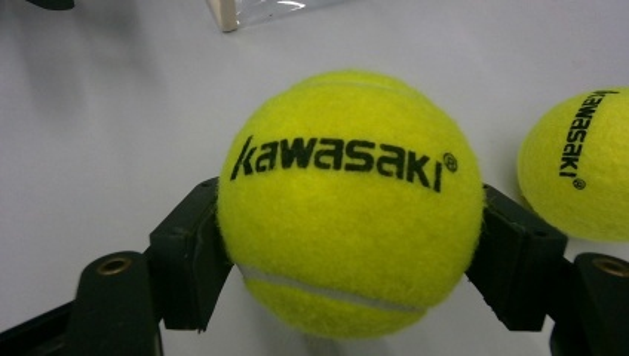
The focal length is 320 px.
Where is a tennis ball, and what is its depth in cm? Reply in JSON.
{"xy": [350, 203], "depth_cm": 5.8}
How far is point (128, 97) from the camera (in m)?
0.187
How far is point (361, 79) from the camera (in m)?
0.071
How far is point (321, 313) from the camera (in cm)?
6.3
